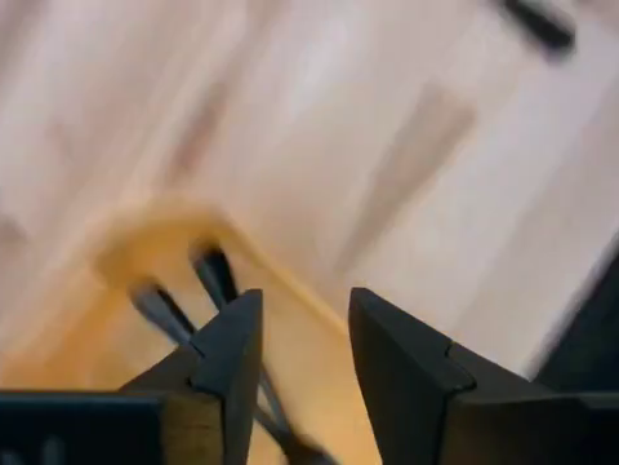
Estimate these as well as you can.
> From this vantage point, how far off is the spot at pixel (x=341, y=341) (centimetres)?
I'd say 22.3 cm.
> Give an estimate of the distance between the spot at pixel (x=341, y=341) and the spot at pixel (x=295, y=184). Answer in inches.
I'd say 3.4 in.
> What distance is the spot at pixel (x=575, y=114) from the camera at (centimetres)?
That's 22.9 cm.
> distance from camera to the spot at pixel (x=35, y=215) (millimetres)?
197 mm from the camera.
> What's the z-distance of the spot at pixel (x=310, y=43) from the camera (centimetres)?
20.8 cm from the camera.
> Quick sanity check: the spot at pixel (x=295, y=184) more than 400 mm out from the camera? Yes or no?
no
